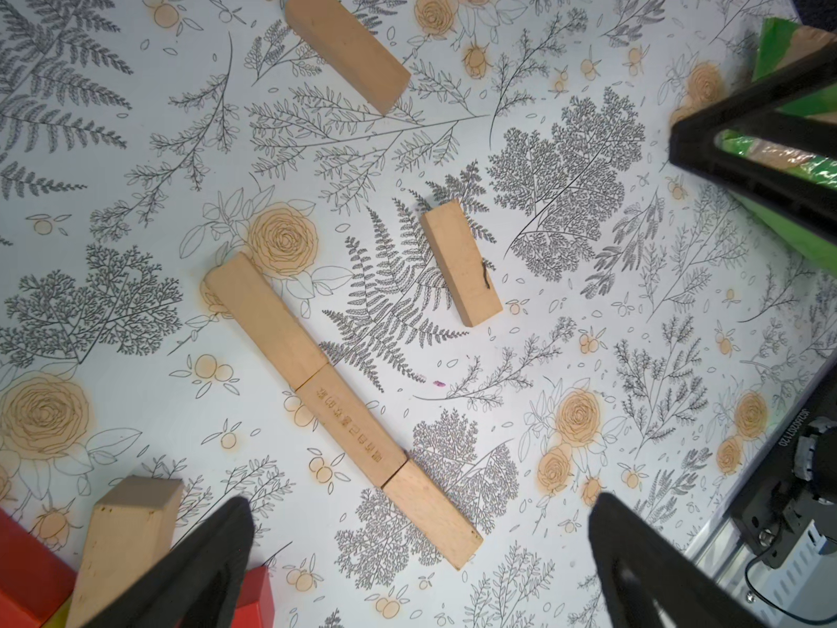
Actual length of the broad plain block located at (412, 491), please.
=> 7.4cm.
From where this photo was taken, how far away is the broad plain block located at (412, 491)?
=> 21.7cm.
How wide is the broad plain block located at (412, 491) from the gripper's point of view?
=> 2.4cm.
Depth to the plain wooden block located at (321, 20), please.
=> 20.4cm.
